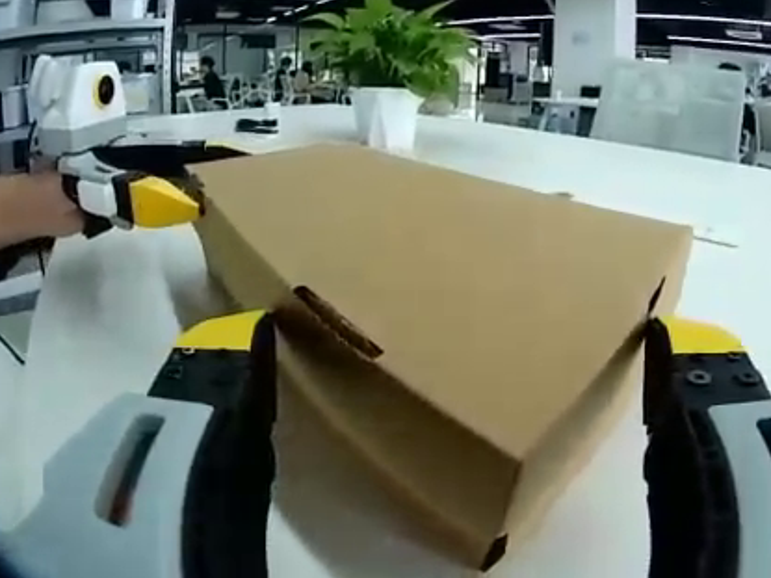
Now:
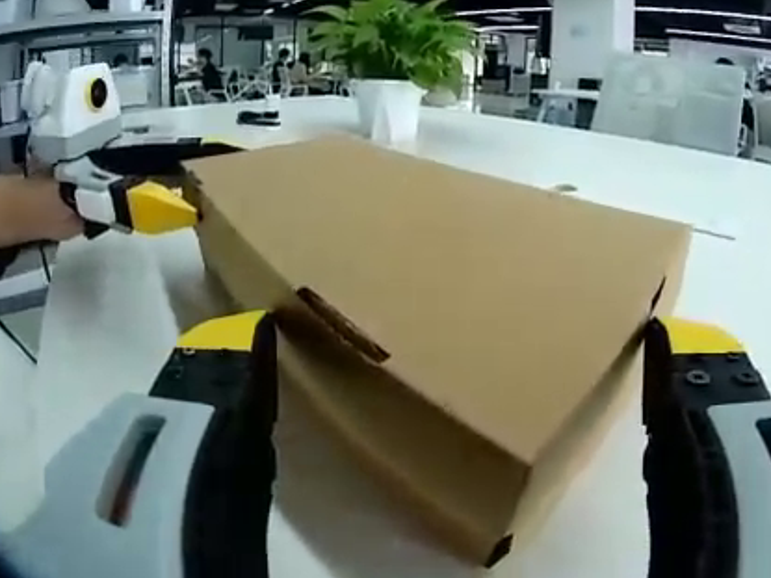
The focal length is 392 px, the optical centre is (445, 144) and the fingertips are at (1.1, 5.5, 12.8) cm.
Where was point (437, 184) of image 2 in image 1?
[436, 189]
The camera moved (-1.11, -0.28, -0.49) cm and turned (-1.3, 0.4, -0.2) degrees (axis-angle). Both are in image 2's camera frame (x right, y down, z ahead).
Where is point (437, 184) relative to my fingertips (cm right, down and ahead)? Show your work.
In image 1: (436, 189)
Lens distortion: small
With the camera's turn undone = (436, 189) rotated by (1.3, -0.4, 0.2) degrees = (433, 180)
Parallax in x = 433 - 437 = -4 px, too small to triangulate
Depth ~ 20.8 cm
Right of the camera = (x - centre x) * depth / focal length = (437 - 445) * 20.8 / 392 = -0.4 cm
Down from the camera = (y - centre y) * depth / focal length = (184 - 144) * 20.8 / 392 = 2.1 cm
Offset = (right, down, depth) - fingertips = (-0.4, 2.1, 20.8) - (1.1, 5.5, 12.8) = (-1.5, -3.4, 8.0) cm
Between the fingers? no
